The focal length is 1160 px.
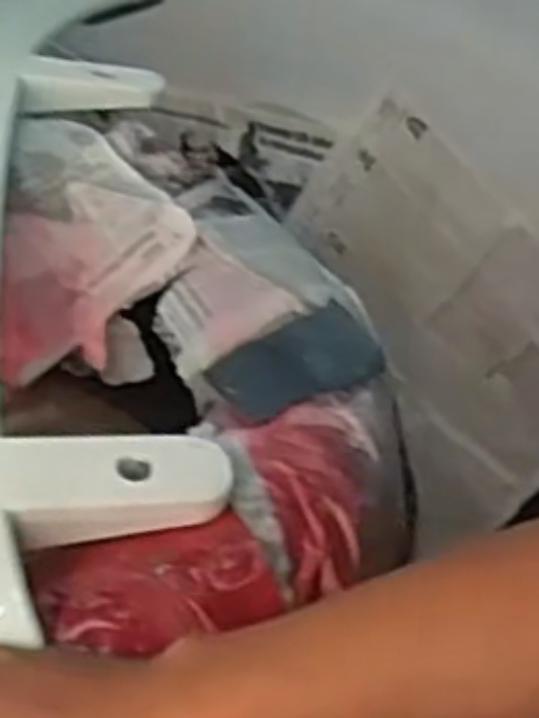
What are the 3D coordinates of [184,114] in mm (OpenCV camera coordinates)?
(-141, -402, 1898)

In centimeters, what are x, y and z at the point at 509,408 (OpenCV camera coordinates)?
(33.3, 6.9, 163.0)

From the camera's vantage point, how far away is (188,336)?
0.830 metres

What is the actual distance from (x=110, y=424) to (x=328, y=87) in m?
0.716

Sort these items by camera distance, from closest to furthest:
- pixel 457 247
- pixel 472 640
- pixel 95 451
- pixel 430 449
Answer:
1. pixel 472 640
2. pixel 95 451
3. pixel 457 247
4. pixel 430 449

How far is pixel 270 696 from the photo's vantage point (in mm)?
459

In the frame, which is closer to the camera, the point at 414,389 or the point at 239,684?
the point at 239,684

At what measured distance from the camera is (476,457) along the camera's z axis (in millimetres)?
1690

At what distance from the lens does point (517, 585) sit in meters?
0.459

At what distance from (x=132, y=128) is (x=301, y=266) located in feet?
0.663

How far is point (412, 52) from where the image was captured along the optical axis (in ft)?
5.085

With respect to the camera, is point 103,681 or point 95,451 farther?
point 95,451

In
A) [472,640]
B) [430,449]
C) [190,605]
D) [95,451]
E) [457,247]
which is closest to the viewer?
[472,640]

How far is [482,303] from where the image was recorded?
1.565 metres

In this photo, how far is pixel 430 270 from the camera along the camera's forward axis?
1583 mm

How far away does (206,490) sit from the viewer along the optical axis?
25.47 inches

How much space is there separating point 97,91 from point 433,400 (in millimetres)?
799

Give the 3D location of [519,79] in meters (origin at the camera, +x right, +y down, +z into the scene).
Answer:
(0.320, -0.359, 1.504)

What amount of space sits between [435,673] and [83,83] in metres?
0.731

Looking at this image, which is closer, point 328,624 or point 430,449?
point 328,624

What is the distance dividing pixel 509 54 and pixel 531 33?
0.037 m

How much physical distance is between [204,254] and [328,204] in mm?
858

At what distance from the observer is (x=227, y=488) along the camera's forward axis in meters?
0.649
